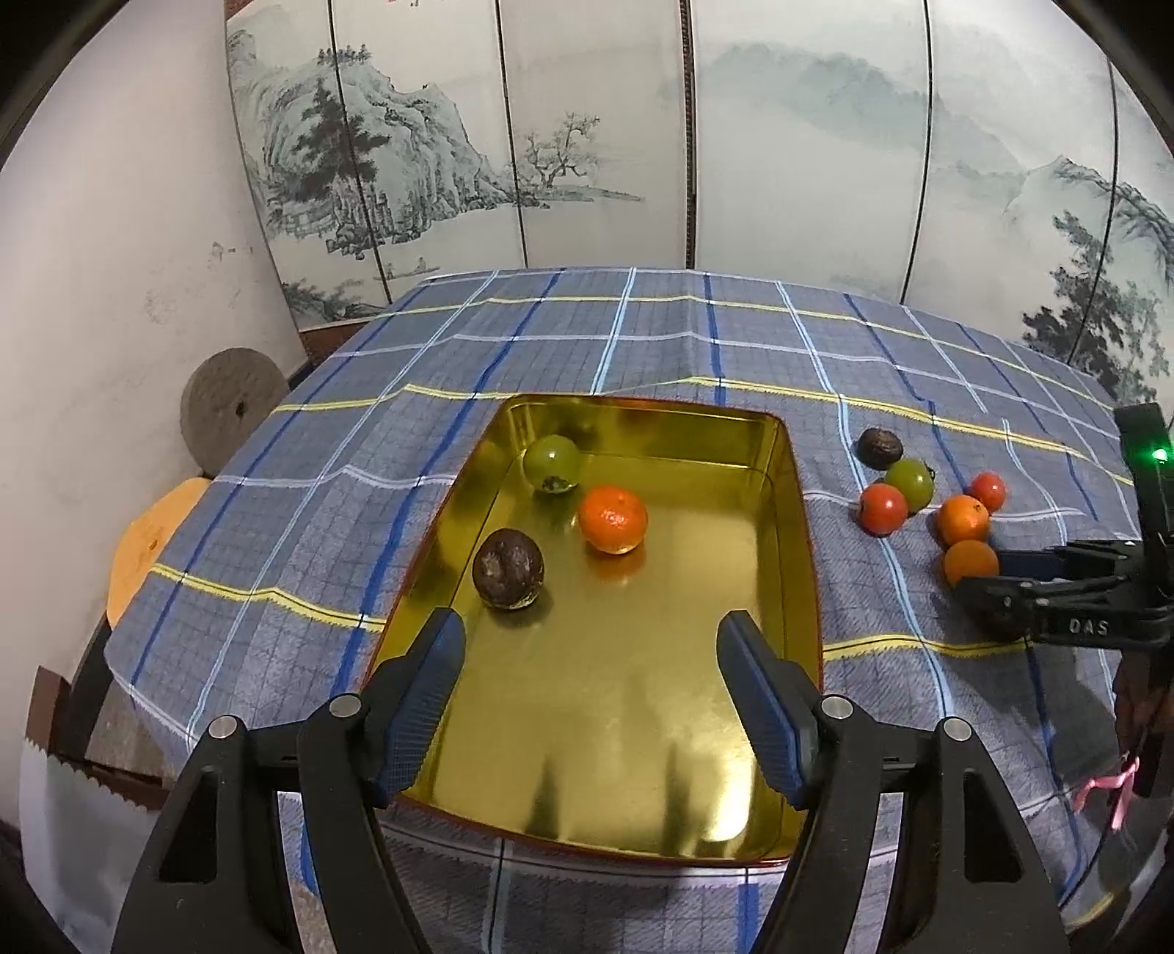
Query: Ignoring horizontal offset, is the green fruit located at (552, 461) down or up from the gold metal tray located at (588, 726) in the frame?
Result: up
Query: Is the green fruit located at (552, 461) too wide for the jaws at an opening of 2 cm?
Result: yes
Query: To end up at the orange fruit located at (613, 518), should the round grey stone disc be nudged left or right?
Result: right
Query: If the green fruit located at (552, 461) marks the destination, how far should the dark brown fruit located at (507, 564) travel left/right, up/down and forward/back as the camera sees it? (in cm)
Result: right 1.8 cm, then up 5.4 cm, then forward 4.7 cm
